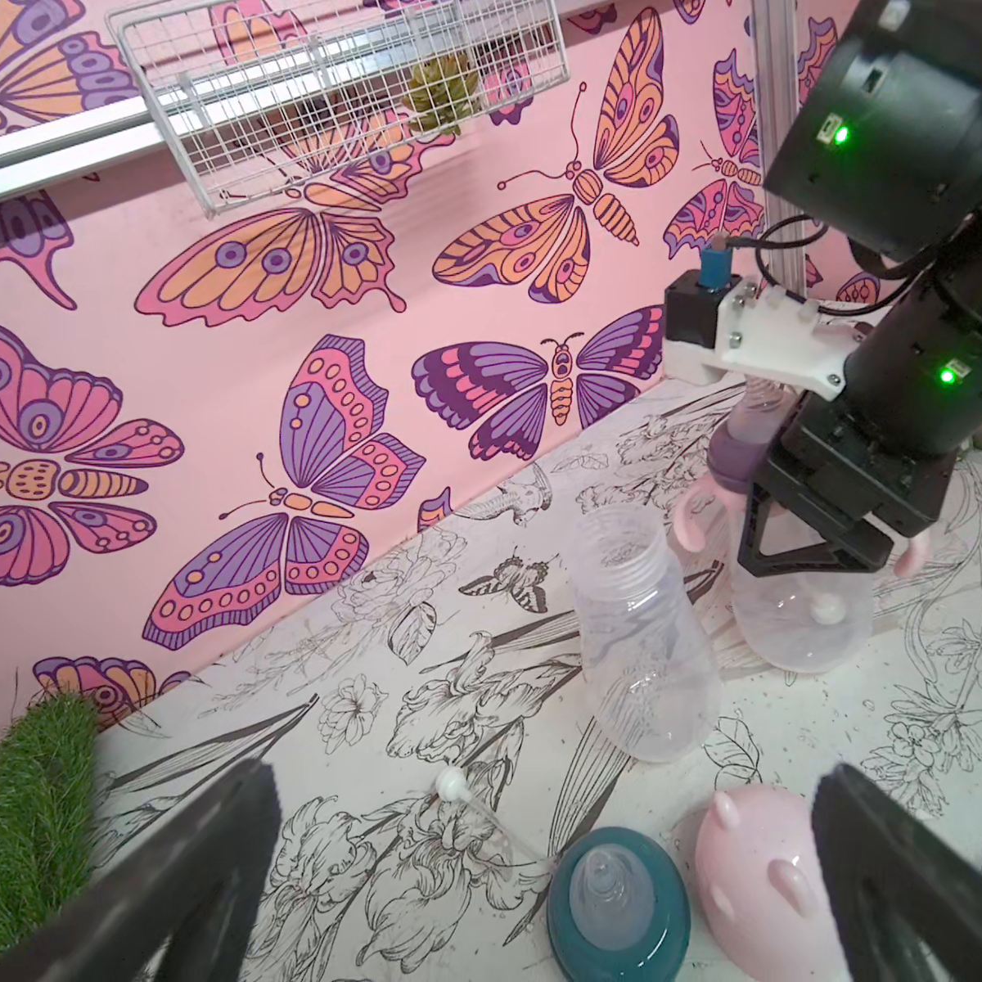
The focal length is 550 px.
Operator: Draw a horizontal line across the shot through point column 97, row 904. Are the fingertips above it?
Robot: yes
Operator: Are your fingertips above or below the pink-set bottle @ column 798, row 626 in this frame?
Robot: below
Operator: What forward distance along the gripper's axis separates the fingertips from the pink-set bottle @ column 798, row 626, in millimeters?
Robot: 192 millimeters
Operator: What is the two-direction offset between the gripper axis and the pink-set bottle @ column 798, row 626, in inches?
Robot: right 5.8 inches, down 5.2 inches
